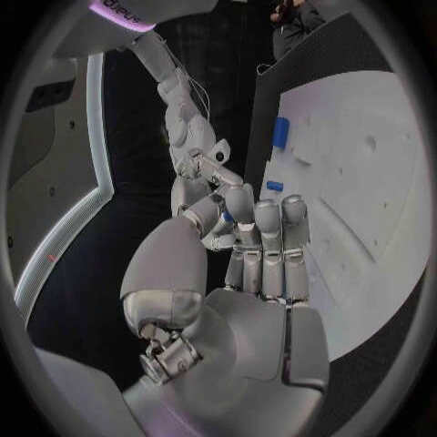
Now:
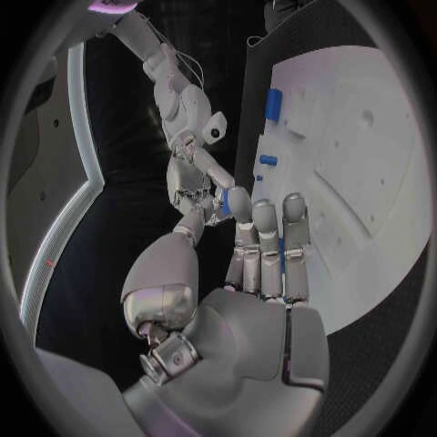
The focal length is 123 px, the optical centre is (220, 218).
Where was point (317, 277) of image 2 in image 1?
[320, 304]
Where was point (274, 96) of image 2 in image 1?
[281, 124]
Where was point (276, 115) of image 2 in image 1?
[283, 142]
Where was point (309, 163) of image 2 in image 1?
[315, 190]
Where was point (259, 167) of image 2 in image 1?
[266, 192]
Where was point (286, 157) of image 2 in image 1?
[292, 183]
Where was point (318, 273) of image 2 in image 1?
[321, 300]
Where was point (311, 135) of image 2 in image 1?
[317, 162]
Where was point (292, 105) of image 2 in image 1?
[299, 133]
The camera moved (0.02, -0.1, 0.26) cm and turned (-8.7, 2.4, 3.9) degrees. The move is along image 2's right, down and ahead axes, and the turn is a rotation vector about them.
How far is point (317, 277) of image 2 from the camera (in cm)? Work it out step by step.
Match in image 1: (320, 304)
Lens distortion: too large to triangulate
Depth ≈ 14.4 cm
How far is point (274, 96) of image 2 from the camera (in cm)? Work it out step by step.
Match in image 1: (281, 124)
Lens distortion: too large to triangulate
Depth ≈ 20.2 cm
